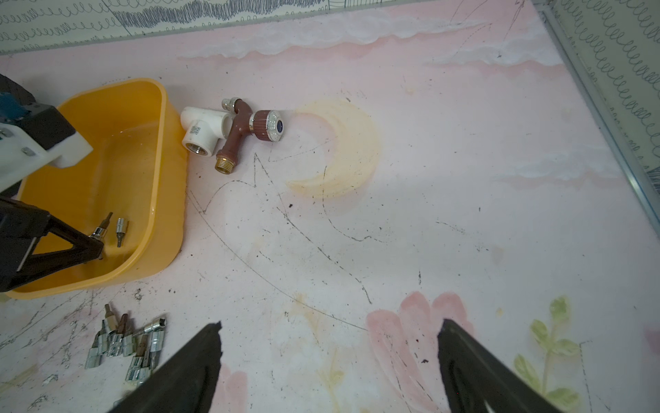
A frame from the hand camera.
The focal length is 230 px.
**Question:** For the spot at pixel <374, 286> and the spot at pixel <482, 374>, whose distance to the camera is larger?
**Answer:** Farther: the spot at pixel <374, 286>

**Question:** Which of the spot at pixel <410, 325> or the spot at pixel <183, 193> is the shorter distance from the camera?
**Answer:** The spot at pixel <410, 325>, I think.

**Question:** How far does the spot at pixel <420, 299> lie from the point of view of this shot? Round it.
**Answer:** The depth is 24 cm.

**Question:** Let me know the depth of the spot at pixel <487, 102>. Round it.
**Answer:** Somewhere near 32 cm.

